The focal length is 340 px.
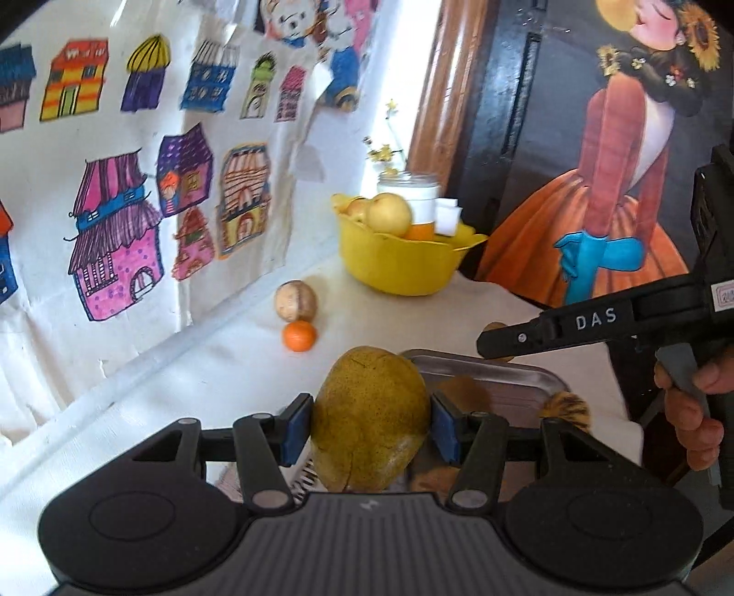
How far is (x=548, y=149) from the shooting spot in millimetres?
620

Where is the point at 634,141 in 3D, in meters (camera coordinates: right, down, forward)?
(0.623, -0.415, 0.534)

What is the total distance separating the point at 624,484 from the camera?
0.172 feet

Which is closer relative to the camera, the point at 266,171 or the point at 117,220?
the point at 117,220

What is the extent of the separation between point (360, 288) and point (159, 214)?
0.993 ft

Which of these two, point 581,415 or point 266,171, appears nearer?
point 581,415

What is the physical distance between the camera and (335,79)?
0.354 m

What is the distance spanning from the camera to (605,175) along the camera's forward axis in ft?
1.978

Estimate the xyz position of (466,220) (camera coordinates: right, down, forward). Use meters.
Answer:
(0.231, -0.233, 0.763)

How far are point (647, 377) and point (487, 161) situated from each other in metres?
0.813

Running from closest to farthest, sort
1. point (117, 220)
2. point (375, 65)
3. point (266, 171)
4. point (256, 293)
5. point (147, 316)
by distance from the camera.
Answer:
point (117, 220)
point (147, 316)
point (266, 171)
point (256, 293)
point (375, 65)

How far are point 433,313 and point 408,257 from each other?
0.092 m

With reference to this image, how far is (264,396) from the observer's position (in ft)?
0.909

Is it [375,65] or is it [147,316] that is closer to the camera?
[147,316]

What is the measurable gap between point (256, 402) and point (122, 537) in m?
0.238

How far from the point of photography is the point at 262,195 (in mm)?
323

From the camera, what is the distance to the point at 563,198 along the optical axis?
0.663 m

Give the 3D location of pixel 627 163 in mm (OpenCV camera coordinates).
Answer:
(608, -365, 566)

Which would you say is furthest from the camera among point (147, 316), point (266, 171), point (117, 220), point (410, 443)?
point (266, 171)

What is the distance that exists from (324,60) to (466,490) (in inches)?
16.94

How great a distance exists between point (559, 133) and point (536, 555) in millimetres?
821

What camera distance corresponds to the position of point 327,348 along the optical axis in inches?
13.80

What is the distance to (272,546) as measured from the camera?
46mm
